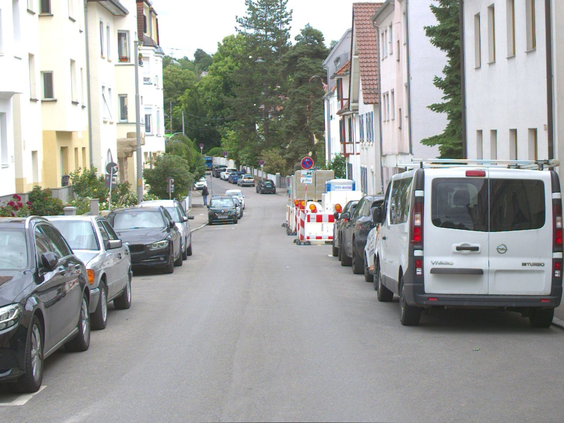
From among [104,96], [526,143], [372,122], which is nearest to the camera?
[526,143]

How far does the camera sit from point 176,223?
88.1ft

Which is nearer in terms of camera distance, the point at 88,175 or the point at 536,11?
the point at 536,11

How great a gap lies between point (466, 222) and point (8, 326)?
637 centimetres

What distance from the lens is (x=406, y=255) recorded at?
51.7 ft

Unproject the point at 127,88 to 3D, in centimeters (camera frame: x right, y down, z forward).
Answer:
(-809, -637, 6299)

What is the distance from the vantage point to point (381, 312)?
658 inches

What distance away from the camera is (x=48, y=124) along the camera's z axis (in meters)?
44.1

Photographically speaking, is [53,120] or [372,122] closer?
[53,120]

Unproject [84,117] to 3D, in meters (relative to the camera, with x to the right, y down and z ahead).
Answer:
(-7.67, -3.62, 46.93)

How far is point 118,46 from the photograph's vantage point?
61.3 metres

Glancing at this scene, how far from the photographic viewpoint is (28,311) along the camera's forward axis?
9.78m

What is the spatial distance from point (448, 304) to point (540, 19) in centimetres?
1213

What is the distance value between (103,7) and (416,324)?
148ft

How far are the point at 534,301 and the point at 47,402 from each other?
6.49m

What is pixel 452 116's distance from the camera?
4597 cm

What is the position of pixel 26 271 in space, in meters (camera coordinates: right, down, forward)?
(-2.27, 0.53, 10.76)

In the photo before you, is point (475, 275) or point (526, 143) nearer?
point (475, 275)

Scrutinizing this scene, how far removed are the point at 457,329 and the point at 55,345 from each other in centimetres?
595

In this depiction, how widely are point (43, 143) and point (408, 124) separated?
633 inches

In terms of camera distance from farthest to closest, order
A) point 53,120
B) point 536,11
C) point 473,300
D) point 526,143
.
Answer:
point 53,120, point 526,143, point 536,11, point 473,300

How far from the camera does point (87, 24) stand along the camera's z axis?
48073mm

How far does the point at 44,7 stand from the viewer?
44248 millimetres
